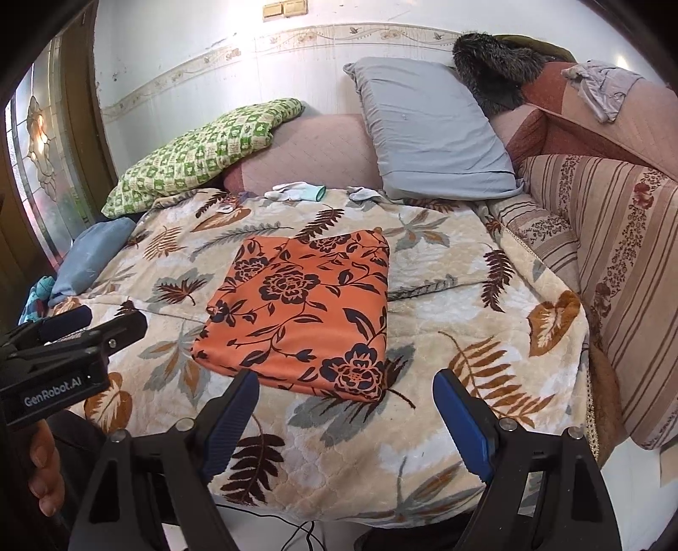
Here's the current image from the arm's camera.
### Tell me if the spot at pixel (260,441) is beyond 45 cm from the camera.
no

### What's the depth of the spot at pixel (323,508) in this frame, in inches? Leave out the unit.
7.5

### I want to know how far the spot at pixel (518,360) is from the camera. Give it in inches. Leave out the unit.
10.6

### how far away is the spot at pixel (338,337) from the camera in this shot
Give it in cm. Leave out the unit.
28.3

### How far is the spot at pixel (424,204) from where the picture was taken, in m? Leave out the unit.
0.572

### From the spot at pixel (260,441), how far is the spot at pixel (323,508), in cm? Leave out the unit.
9.8

